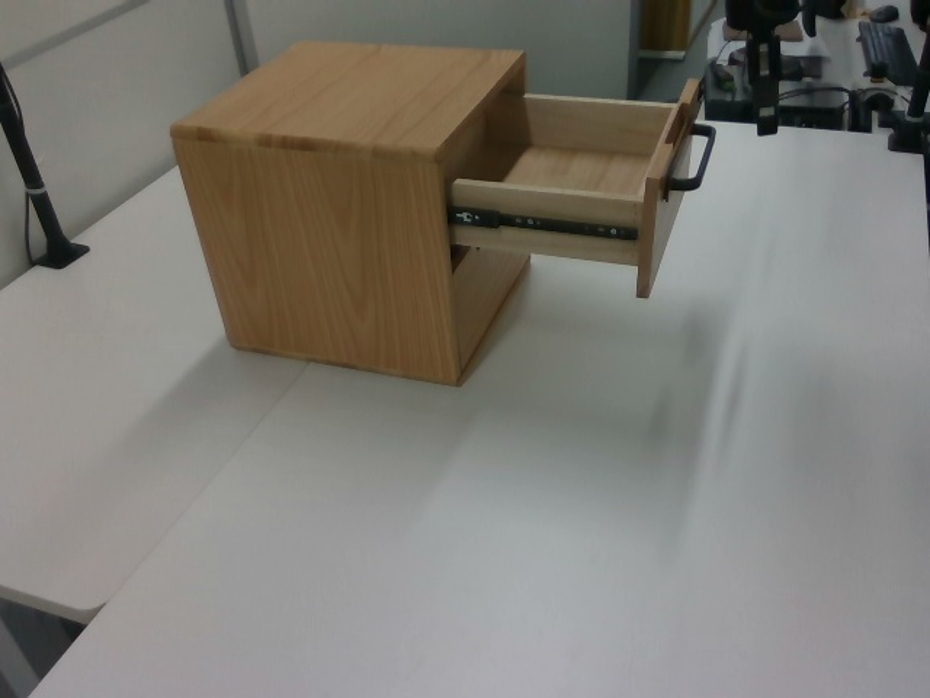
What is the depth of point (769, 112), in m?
1.008
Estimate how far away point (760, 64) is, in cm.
94.5
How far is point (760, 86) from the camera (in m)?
0.961
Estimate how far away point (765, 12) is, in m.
0.928
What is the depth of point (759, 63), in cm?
96.2
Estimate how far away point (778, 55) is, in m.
0.966
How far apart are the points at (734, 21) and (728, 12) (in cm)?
1.3
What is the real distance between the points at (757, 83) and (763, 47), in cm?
3.8
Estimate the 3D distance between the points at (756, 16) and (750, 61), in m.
0.056
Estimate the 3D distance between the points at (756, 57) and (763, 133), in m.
0.105
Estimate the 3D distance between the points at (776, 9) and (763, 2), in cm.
1.6
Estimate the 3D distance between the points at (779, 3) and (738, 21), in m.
0.043
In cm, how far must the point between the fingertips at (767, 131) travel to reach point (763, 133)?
0.8
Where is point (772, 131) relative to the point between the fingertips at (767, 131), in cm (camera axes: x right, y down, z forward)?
0.2, 0.2, -0.8
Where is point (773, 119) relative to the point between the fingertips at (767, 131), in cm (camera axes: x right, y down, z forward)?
0.1, -1.0, -1.6
